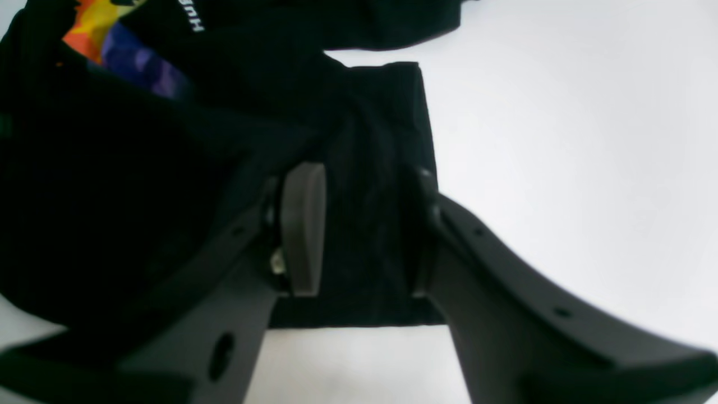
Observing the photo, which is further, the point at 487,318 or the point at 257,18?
the point at 257,18

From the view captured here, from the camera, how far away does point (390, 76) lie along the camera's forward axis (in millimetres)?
220

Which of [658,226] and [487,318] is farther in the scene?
[658,226]

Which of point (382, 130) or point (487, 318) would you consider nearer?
point (487, 318)

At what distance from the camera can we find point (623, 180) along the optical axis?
21.8cm

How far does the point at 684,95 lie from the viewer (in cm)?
24.2

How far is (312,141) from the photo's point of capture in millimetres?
209

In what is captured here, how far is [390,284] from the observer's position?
184mm

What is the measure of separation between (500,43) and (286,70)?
17.7cm

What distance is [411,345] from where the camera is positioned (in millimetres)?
182

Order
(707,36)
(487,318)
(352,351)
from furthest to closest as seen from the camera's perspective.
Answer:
(707,36) > (352,351) > (487,318)

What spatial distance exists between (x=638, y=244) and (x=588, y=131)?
0.289 feet

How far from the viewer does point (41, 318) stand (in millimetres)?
182

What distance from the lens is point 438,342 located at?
18.2cm

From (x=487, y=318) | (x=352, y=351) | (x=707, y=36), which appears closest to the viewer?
(x=487, y=318)

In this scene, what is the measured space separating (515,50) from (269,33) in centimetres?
19.7

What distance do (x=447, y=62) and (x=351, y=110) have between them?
97mm

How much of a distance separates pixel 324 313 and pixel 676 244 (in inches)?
9.49

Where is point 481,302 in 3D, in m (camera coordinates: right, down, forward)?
(0.026, 0.022, 0.066)

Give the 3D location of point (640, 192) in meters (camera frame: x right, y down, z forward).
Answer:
(0.200, -0.007, 0.216)

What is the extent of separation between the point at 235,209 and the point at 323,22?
0.166 m

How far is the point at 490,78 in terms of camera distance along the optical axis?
246 millimetres

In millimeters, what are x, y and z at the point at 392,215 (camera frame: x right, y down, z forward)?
(21, 8, 195)
